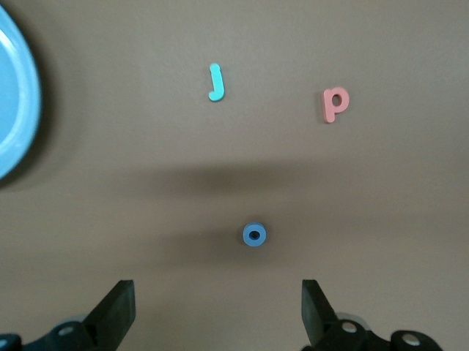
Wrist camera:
1. Compute the distance along the gripper's forward axis from the finger tips to the blue plate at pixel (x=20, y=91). Use m.
0.101 m
2. Compute the distance along the gripper's forward axis from the finger tips to the pink letter. Use m.
0.129 m
3. Whether the blue plate is to the gripper's right.
no
4. which direction should the robot hand go, and how much, to face the pink letter straight on
Use m.
right 0.103 m, up 0.121 m
